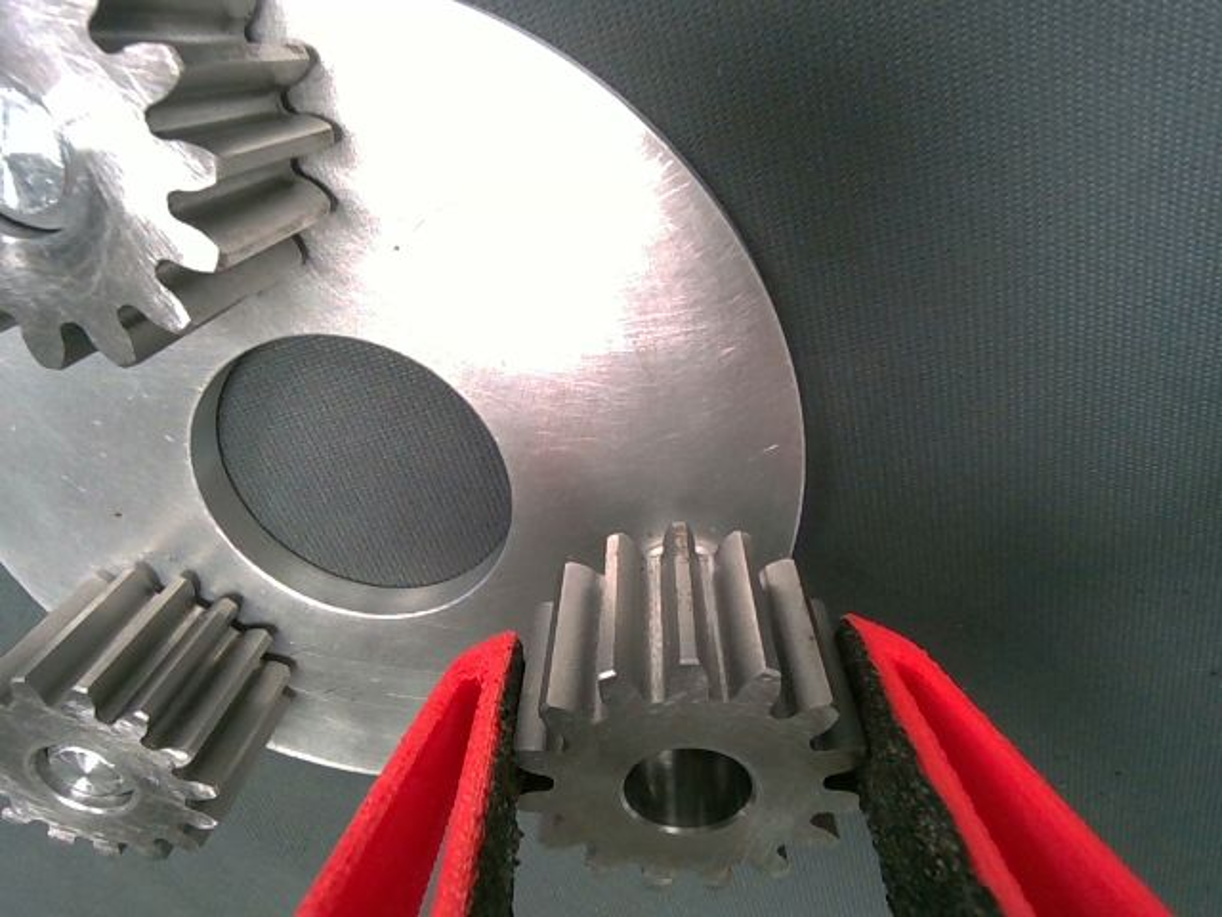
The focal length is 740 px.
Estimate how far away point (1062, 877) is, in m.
0.060
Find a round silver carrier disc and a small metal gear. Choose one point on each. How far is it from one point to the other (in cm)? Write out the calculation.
Round silver carrier disc: pixel (520, 239), depth ≈ 9.2 cm
Small metal gear: pixel (690, 717), depth ≈ 7.8 cm
Offset in the image plane ≈ 5.8 cm
Depth offset = 9.2 - 7.8 = 1.4 cm
Distance = √(offset in the image plane² + depth offset²) = √(5.8² + 1.4²) = 6.0 cm
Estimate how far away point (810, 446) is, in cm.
10.9
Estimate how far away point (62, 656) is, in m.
0.105
